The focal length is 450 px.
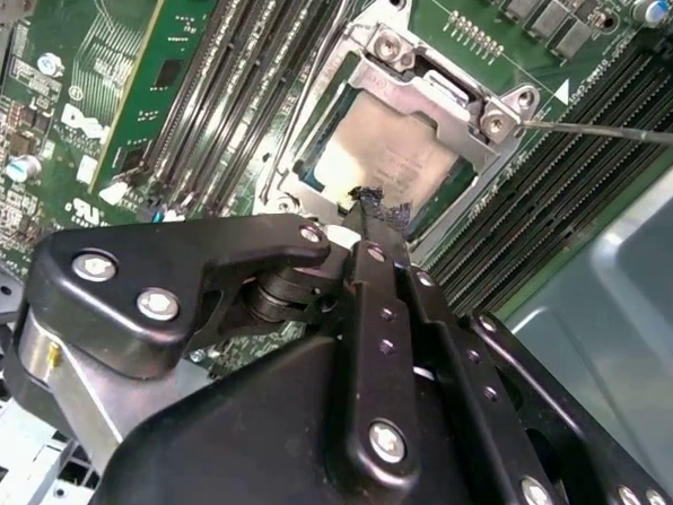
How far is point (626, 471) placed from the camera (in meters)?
0.09

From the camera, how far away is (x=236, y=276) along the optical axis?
9.6cm

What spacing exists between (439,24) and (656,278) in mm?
115

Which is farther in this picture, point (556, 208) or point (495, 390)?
point (556, 208)

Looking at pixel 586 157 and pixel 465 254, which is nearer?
pixel 586 157

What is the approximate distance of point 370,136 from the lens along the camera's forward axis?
6.32 inches

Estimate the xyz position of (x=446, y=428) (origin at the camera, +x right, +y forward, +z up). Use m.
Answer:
(0.020, 0.081, -0.032)

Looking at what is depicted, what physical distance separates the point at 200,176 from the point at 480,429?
0.14m

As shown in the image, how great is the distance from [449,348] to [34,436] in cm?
23.0

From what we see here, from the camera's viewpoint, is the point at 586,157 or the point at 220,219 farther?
the point at 586,157

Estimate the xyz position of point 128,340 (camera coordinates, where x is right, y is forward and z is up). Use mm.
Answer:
(-30, 65, -13)

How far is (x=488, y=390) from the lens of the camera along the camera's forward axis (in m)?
0.09

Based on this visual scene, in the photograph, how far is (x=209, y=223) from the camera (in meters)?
0.10

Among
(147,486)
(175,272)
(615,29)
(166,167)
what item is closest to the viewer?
(147,486)

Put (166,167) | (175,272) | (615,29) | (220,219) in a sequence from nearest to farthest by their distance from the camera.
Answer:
(175,272) → (220,219) → (615,29) → (166,167)

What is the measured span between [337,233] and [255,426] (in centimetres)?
8.4

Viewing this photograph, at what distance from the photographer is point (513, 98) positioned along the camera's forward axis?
15.6cm

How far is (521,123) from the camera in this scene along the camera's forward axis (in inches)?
6.14

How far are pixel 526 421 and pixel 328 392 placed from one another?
0.188ft

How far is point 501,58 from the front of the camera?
0.15 metres

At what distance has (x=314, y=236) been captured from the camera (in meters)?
0.12

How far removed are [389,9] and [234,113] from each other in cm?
6.4

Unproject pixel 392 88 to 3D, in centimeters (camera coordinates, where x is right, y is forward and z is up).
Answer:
(1.9, 15.0, 5.5)
